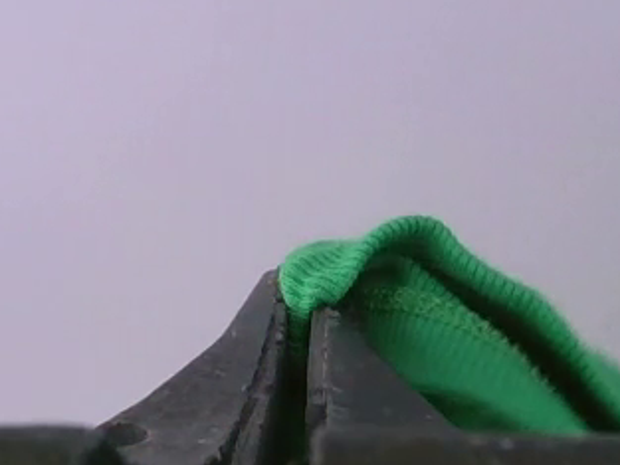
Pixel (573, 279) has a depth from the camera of 57.4cm.
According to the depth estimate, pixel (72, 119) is 44.4cm from the camera.
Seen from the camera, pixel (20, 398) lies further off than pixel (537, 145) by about 12.3cm.
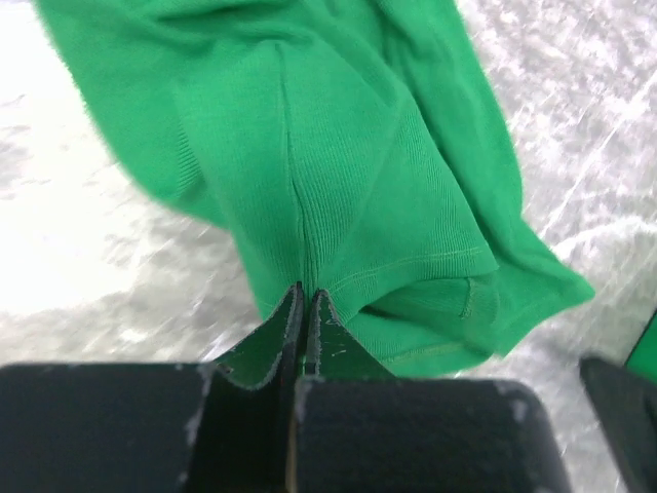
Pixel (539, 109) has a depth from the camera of 26.1cm.
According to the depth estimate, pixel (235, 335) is 21.8cm from the camera.
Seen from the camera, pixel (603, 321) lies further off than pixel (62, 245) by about 14.7cm.
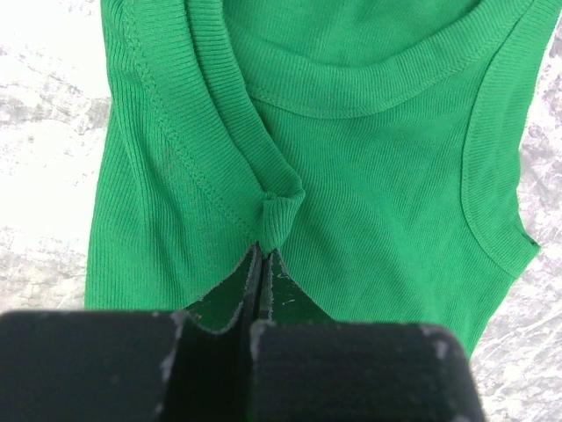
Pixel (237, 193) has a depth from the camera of 15.8cm.
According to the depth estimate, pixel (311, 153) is 16.9cm from the camera.
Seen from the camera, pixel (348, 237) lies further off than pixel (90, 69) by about 4.8cm.
